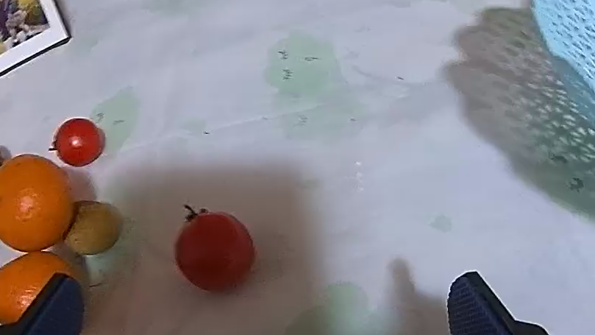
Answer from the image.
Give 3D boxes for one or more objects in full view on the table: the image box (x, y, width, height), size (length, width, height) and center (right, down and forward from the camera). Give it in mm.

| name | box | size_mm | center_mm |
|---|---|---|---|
| red cherry tomato | [175, 208, 80, 84] | [25, 24, 23] | [-28, 33, 159] |

